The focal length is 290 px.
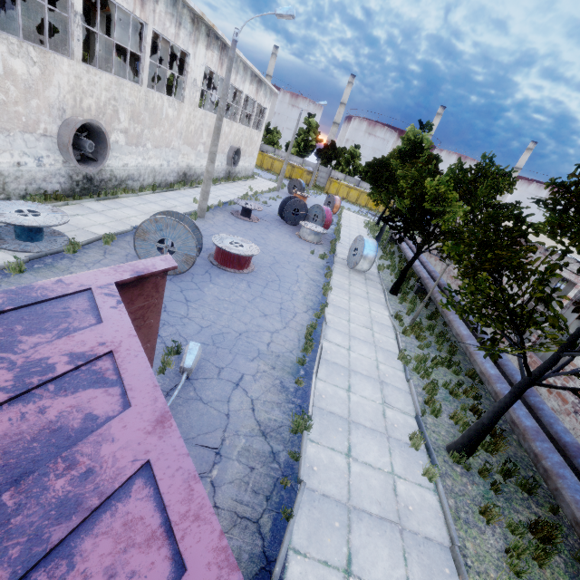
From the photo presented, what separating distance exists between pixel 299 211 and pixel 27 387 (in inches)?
835

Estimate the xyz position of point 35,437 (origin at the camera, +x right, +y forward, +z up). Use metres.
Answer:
(-1.68, 1.92, -0.98)

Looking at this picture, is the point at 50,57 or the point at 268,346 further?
the point at 50,57

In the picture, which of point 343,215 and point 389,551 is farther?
point 343,215

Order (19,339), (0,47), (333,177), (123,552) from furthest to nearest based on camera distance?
(333,177)
(0,47)
(19,339)
(123,552)

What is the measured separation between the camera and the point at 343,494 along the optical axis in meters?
5.49

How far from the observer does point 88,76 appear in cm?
1202

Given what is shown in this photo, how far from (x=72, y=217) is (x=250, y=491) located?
1229cm

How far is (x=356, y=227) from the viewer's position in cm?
3136

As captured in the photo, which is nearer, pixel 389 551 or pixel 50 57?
pixel 389 551

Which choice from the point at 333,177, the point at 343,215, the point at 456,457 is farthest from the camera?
the point at 333,177

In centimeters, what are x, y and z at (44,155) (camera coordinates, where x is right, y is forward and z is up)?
(-975, 1154, 535)

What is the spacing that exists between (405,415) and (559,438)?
147 inches

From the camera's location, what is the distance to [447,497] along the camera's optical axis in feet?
20.2

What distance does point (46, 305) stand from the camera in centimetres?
295

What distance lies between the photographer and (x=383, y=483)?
234 inches

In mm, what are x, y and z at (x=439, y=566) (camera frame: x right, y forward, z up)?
(2540, 4941, -4717)

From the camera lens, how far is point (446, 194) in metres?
12.7

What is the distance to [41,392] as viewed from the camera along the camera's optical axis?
2184 mm

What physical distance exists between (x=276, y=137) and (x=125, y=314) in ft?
231

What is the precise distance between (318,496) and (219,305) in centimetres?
613

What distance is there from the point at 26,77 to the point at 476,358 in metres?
18.2

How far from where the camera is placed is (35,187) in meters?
11.7
